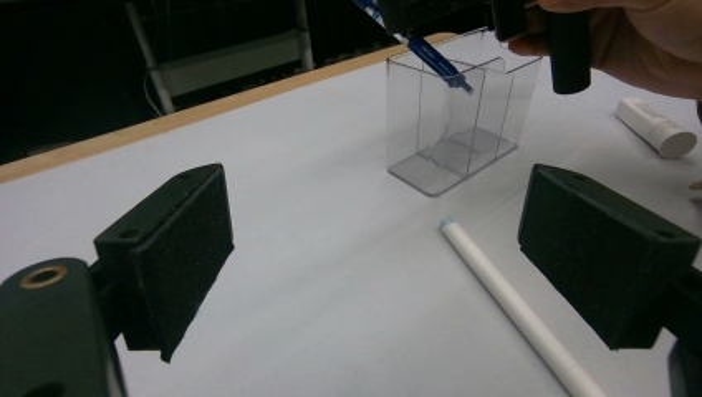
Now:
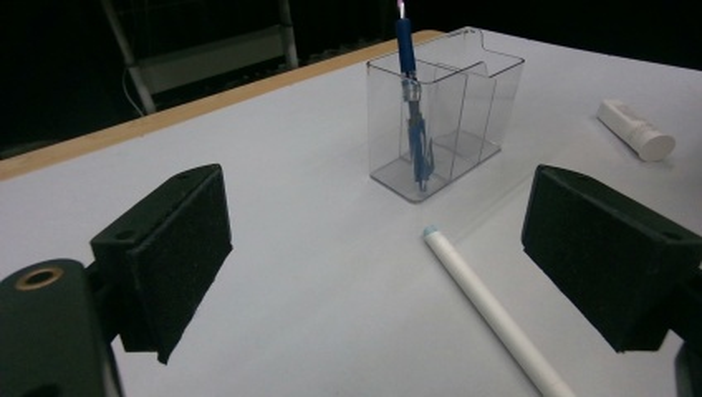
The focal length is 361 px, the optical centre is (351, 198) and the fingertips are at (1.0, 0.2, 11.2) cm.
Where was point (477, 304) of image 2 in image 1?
[494, 293]
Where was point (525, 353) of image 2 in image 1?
[542, 338]
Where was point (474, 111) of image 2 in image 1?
[491, 109]
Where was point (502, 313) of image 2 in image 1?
[519, 301]
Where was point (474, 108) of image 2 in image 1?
[491, 105]
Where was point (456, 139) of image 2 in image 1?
[472, 136]
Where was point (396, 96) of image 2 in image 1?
[414, 93]
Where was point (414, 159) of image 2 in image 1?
[431, 155]
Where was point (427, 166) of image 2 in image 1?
[444, 161]
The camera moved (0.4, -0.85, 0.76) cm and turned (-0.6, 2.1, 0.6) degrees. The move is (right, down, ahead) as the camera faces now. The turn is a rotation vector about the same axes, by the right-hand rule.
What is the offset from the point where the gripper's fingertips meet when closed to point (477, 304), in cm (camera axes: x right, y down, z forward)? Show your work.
In image 1: (494, 293)
Lens distortion: small
Corrected for the turn = (494, 293) rotated by (0.6, -2.1, -0.6) degrees = (479, 286)
Shift in y = 286 − 304 = -18 px
Pixels from centre = 286 − 198 = 88 px
Depth = (focal length × move down − pixels from centre × move ahead) / shift = (361 × (-0.85) − 88 × 0.76) / (-18) = (-306.85 − 66.88) / (-18) = -373.73 / (-18) = 20.8 cm
Right of the camera = (x − centre x) × depth / focal length = (477 − 351) × 20.8 / 361 = 7.3 cm
Down from the camera = (y − centre y) × depth / focal length = (304 − 198) × 20.8 / 361 = 6.1 cm
From the fingertips = (right, down, depth) − fingertips = (7.3, 6.1, 20.8) − (1.0, 0.2, 11.2) = (6.3, 5.9, 9.6) cm
Would closing now pinch that exact spot? no
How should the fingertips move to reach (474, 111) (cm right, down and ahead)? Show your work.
In image 1: (491, 109)
Lens distortion: small
Corrected for the turn = (491, 109) rotated by (0.6, -2.1, -0.6) degrees = (475, 105)
Shift in y = 105 − 111 = -6 px, too small to triangulate
Estimated depth ≈ 27.8 cm
Right of the camera = (x − centre x) × depth / focal length = (474 − 351) × 27.8 / 361 = 9.5 cm
Down from the camera = (y − centre y) × depth / focal length = (111 − 198) × 27.8 / 361 = -6.7 cm
From the fingertips = (right, down, depth) − fingertips = (9.5, -6.7, 27.8) − (1.0, 0.2, 11.2) = (8.5, -6.9, 16.6) cm
Would closing now pinch that exact spot? no
